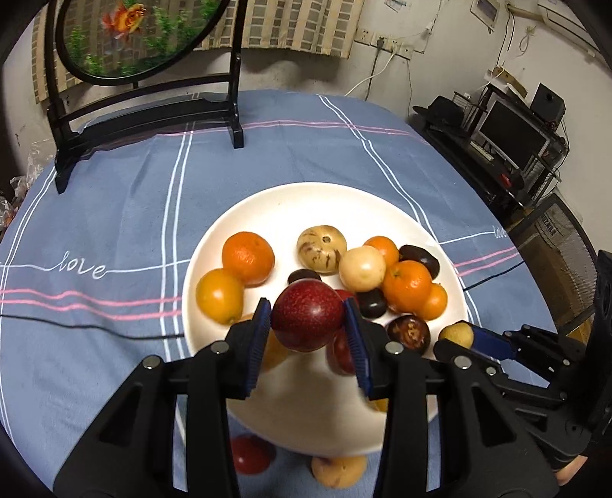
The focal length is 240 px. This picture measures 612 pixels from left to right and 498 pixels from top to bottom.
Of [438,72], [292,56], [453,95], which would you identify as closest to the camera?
[292,56]

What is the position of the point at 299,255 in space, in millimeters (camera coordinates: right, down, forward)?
(-6, 10, 204)

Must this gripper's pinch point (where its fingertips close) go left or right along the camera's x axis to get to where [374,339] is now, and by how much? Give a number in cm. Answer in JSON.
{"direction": "right", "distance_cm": 2.7}

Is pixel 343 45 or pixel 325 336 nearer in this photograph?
pixel 325 336

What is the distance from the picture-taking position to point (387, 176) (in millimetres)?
337

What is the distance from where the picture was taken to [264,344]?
9.9 centimetres

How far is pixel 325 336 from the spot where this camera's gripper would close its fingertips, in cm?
2.6

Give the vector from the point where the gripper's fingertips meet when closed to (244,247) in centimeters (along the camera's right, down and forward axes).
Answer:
(-4.6, -3.2, 4.6)

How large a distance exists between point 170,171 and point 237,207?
155mm

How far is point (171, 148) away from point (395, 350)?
1.295ft

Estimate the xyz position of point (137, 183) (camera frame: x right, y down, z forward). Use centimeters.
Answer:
(-22.0, -7.9, 24.4)

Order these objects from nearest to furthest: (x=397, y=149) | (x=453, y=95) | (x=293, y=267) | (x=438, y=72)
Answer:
(x=293, y=267), (x=397, y=149), (x=438, y=72), (x=453, y=95)

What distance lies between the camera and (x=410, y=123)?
1155mm

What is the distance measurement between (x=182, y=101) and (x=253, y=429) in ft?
1.431

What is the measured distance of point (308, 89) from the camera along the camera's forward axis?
913 mm

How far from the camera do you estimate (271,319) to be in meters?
0.115

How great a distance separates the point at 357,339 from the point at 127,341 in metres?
0.183

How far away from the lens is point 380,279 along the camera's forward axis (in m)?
0.177

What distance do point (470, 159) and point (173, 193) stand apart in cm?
111.9

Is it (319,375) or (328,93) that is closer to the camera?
(319,375)

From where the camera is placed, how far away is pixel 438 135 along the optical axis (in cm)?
98.3

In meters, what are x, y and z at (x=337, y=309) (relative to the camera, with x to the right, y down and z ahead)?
(0.016, 0.032, 0.112)

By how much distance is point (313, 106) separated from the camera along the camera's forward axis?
1.493 ft

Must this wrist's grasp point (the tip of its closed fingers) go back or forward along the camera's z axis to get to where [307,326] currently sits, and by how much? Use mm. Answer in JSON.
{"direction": "back", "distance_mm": 25}

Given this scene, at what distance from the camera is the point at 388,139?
414mm

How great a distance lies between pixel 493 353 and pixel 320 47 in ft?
3.322

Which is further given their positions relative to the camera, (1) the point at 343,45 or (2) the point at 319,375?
(1) the point at 343,45
